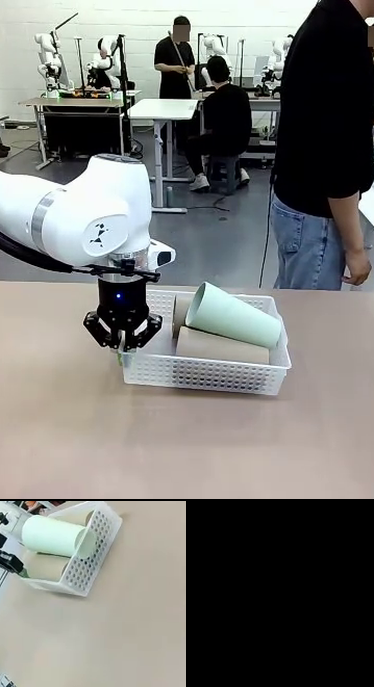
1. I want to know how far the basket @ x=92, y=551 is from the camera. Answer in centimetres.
69.1 centimeters
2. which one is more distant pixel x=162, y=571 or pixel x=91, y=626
pixel x=91, y=626
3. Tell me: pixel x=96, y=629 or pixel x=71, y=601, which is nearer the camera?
pixel x=96, y=629
